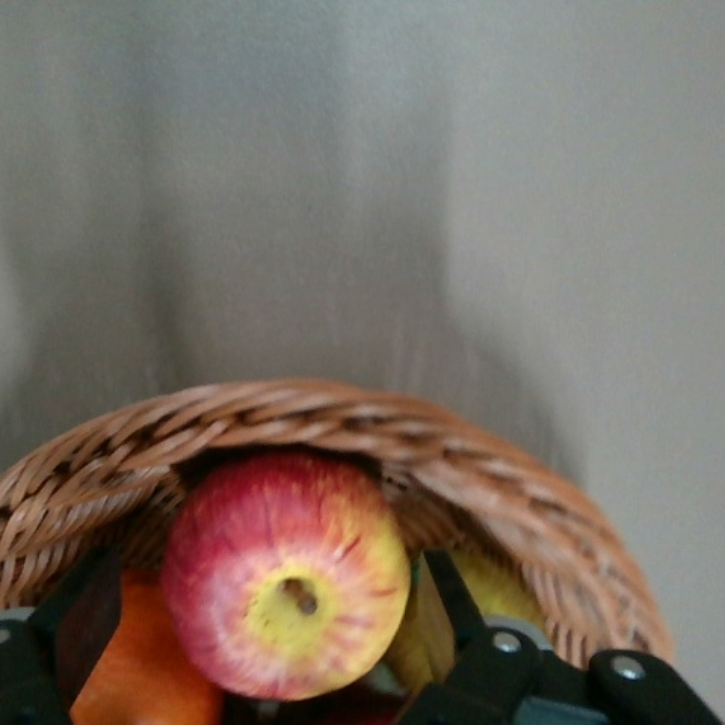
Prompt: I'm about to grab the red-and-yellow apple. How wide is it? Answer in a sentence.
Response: The width across the red-and-yellow apple works out to 0.07m.

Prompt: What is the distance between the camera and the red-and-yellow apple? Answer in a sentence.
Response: The depth of the red-and-yellow apple is 0.15m.

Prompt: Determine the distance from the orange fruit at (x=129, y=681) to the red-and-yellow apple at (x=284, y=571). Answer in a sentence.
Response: The actual distance between the orange fruit and the red-and-yellow apple is close to 0.06m.

